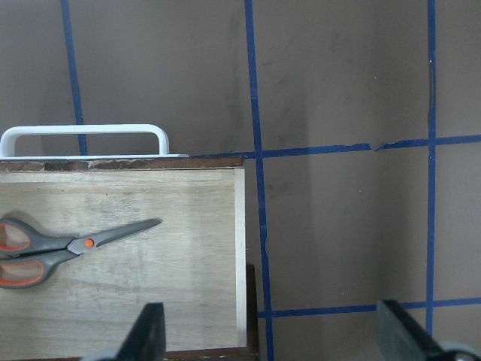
<question>how far left-right is the handle @ (22, 272) relative to the hand
No need to be exact. Don't use digits.</question>
<answer>left: two hundred fifty-six millimetres</answer>
<question>Estimate the straight-line distance from the gripper tips to the scissors. No need to be exact. Don't use digits.</question>
<answer>three hundred twenty-four millimetres</answer>
<question>how far ahead along the gripper direction is the handle @ (22, 272)
No need to be exact. Don't use digits.</question>
<answer>two hundred twenty millimetres</answer>
